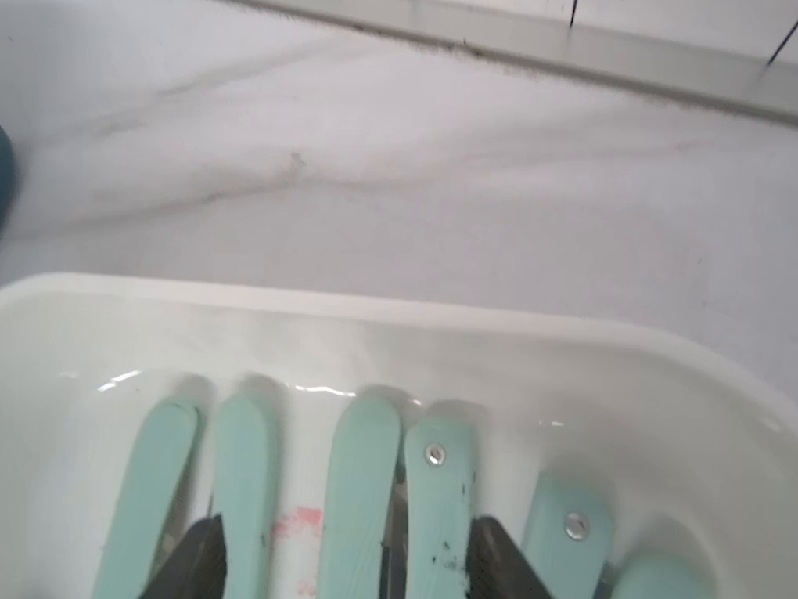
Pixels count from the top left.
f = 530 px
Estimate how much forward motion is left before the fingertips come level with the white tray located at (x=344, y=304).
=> About 2.1 in.
